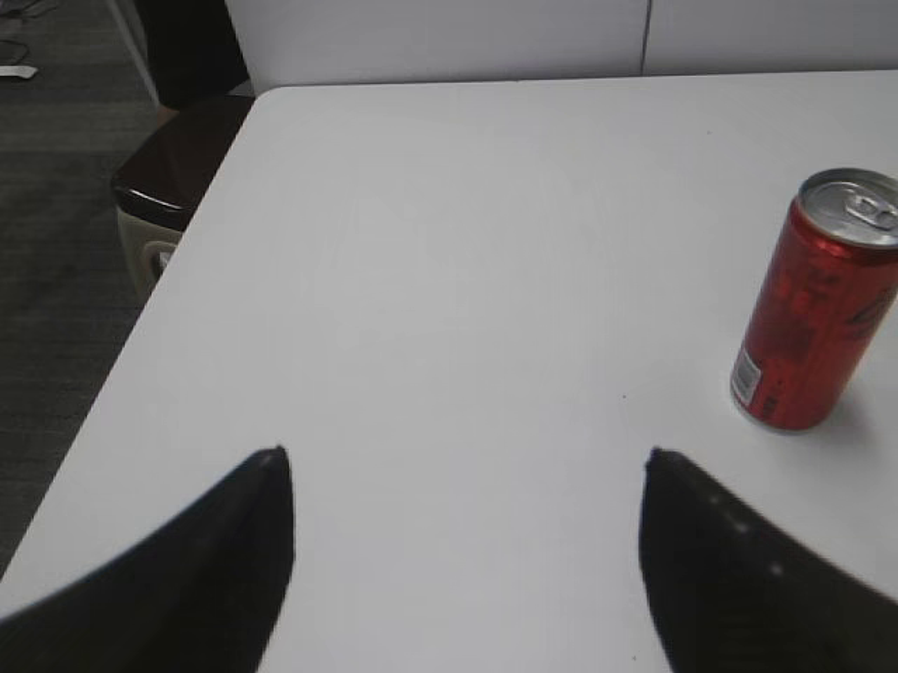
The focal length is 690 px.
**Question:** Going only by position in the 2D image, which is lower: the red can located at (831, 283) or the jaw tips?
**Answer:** In the 2D image, the jaw tips appear lower than the red can located at (831, 283).

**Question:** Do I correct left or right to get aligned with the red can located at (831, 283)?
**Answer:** From what I can see, right.

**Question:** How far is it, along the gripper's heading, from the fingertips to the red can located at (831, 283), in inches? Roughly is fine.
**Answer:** 8 in ahead.

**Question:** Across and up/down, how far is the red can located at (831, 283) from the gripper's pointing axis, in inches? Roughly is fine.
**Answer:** Go 7 in right and 1 in down.

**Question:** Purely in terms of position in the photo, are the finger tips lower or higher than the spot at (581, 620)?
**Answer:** The finger tips are higher in the photo.

